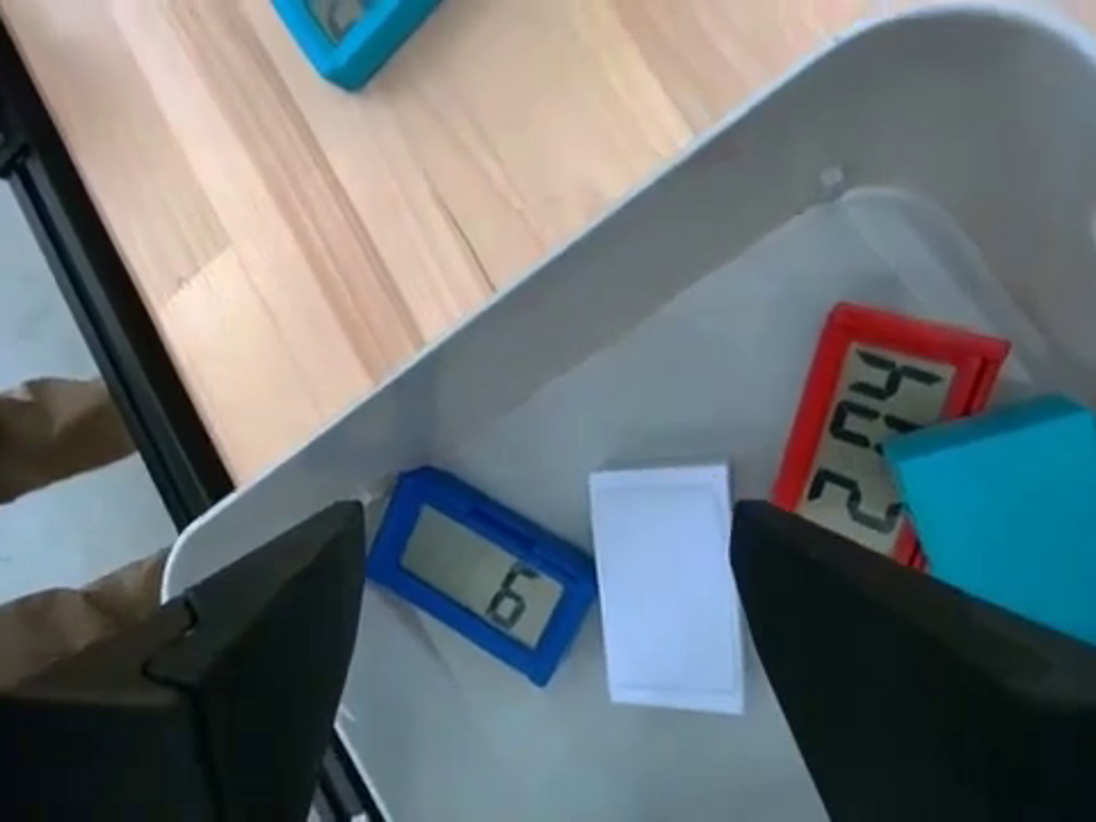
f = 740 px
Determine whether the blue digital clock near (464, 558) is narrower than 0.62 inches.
No
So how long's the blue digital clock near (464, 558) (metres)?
It comes to about 0.062 metres.
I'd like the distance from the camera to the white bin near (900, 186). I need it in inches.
Roughly 6.8 inches.
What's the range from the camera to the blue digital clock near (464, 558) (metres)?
0.213 metres from the camera.
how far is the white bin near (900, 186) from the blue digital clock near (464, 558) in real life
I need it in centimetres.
Best guess: 14.6 centimetres.
